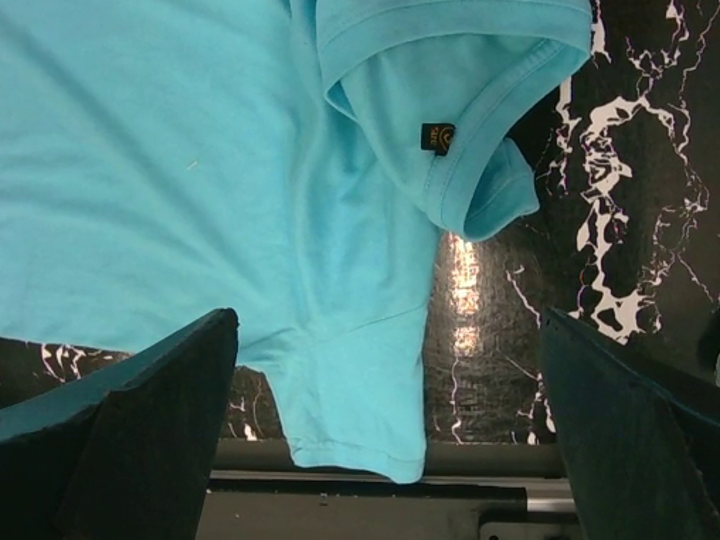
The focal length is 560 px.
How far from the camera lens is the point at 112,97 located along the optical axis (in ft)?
1.048

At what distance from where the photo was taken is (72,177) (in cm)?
34.1

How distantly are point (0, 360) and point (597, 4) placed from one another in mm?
439

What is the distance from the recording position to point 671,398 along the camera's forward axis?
84 millimetres

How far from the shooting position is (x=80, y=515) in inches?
3.11

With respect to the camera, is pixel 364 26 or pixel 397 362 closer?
pixel 364 26

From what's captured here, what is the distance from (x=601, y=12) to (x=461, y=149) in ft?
0.349

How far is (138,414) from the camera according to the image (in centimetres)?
9.6

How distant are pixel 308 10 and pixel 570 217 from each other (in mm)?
177

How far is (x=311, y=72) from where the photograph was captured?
0.286 meters

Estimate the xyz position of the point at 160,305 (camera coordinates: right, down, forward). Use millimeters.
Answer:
(-126, 22, 361)

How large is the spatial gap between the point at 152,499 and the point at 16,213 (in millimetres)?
320

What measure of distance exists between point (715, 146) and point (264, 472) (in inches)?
14.04

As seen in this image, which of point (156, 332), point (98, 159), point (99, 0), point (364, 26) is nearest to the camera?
point (364, 26)

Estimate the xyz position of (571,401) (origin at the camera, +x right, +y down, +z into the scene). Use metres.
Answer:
(0.047, 0.029, 0.122)

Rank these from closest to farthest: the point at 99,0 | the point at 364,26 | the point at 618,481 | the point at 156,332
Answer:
the point at 618,481, the point at 364,26, the point at 99,0, the point at 156,332

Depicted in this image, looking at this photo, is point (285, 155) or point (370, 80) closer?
point (370, 80)

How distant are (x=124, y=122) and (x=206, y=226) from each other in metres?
0.075

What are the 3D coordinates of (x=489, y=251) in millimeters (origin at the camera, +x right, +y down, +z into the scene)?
(75, -11, 319)

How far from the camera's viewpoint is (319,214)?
0.316 metres

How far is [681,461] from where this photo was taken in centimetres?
7.6

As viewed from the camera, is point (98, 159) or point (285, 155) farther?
point (98, 159)

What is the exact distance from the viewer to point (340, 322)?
0.339 m
